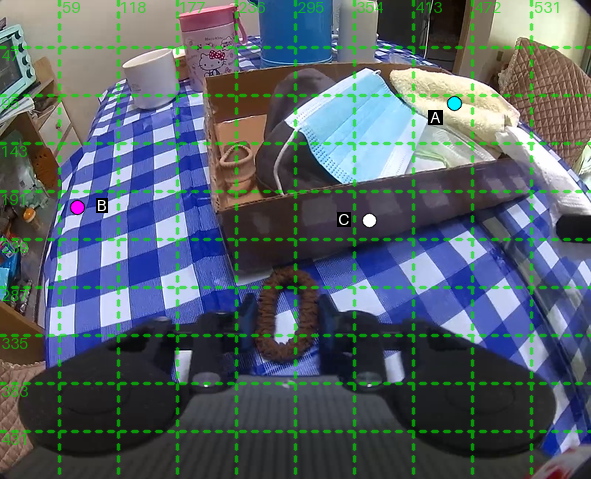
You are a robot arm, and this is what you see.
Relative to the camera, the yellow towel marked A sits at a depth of 23.8 cm.
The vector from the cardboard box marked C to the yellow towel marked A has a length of 20.1 cm.
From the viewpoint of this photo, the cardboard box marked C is 17.1 cm away.
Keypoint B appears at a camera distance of 23.2 cm.
